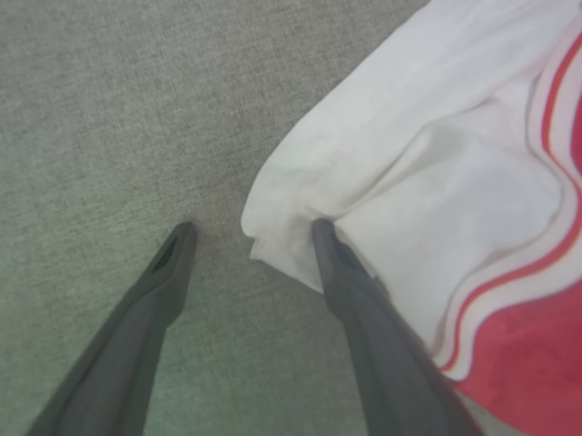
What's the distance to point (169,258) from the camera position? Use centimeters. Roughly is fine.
Approximately 9 centimeters.

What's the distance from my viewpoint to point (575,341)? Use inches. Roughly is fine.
4 inches, roughly.

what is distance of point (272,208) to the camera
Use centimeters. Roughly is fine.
Around 10 centimeters.

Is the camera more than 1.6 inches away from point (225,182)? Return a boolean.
true

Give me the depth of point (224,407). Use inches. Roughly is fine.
That's 4 inches.

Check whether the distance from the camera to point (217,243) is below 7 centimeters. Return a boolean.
false

